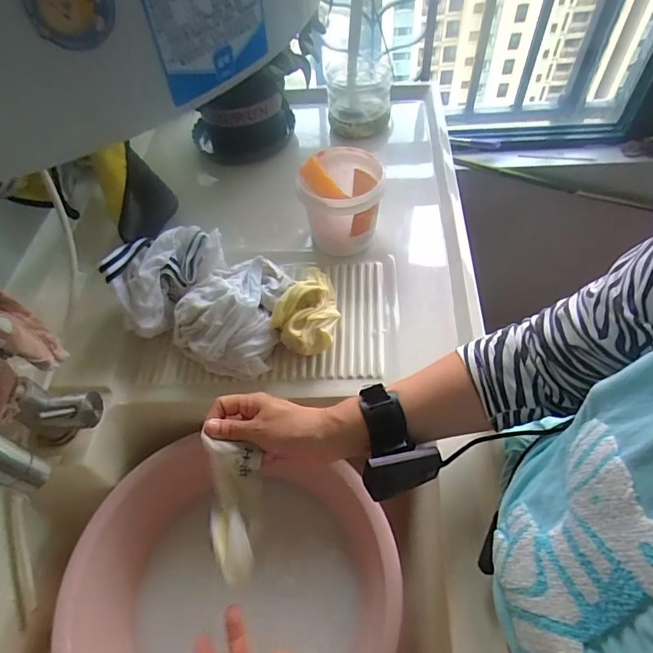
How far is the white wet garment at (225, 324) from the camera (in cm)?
57.7
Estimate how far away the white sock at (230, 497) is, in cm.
41.6
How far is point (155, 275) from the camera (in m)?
0.561
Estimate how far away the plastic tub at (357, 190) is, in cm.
63.9
